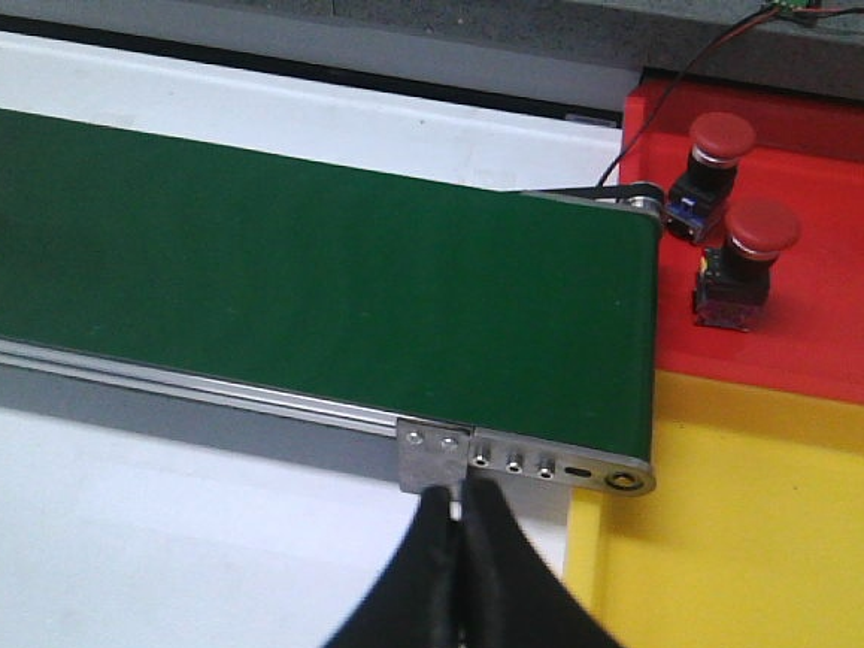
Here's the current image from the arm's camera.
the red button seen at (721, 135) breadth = 3.6 cm
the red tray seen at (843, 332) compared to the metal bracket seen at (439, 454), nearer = The metal bracket
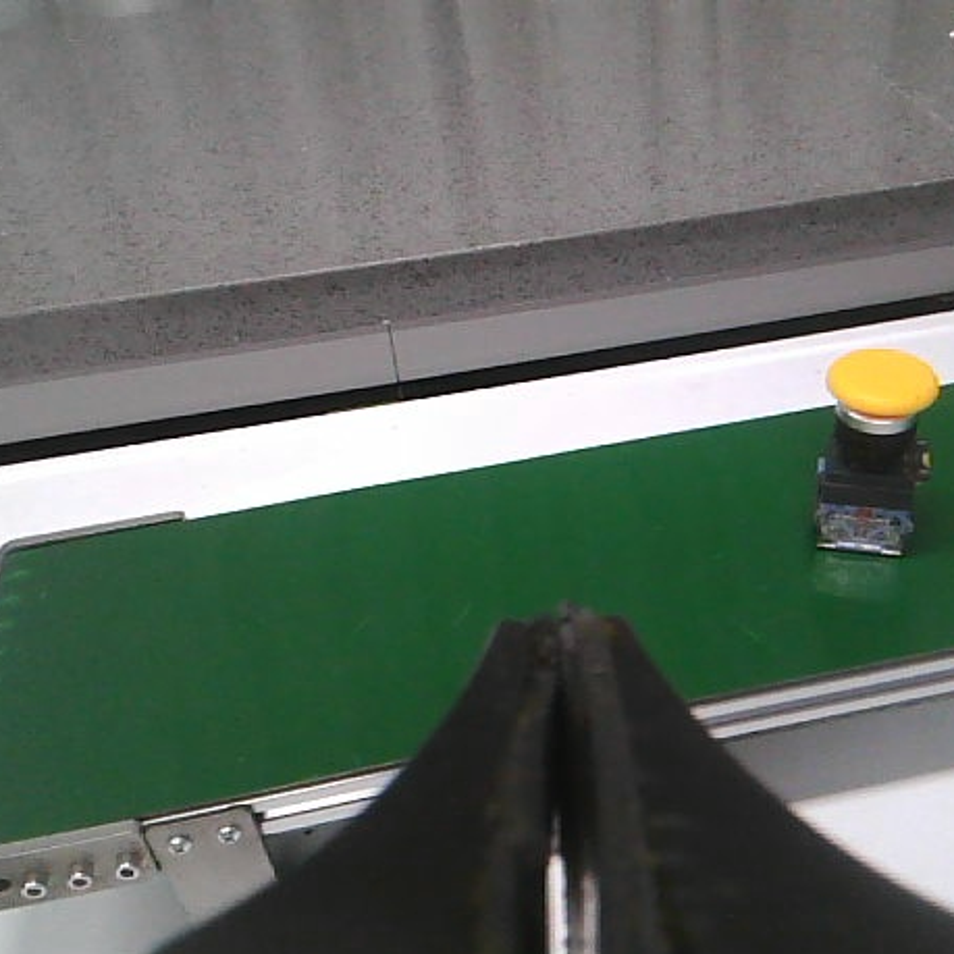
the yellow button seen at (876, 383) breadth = 3.8 cm
